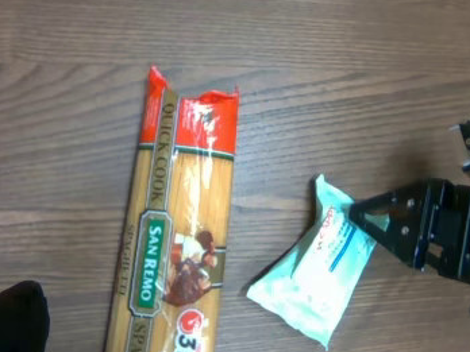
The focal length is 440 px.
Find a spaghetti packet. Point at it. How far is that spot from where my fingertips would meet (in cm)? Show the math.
Where the fingertips would meet: at (266, 307), depth ~ 9.5 cm
Spaghetti packet: at (162, 331), depth ~ 32.8 cm
Ahead = object depth - fingertip depth = 32.8 - 9.5 = 23.3 cm
Right of the fingertips ~ -8.0 cm
Down from the fingertips ~ 10.1 cm
Straight-line distance = sqrt(ahead**2 + right**2 + down**2) = sqrt(23.3**2 + (-8.0)**2 + 10.1**2) = 26.6 cm
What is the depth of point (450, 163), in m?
0.458
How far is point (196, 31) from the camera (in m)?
0.410
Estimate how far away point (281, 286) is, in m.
0.363
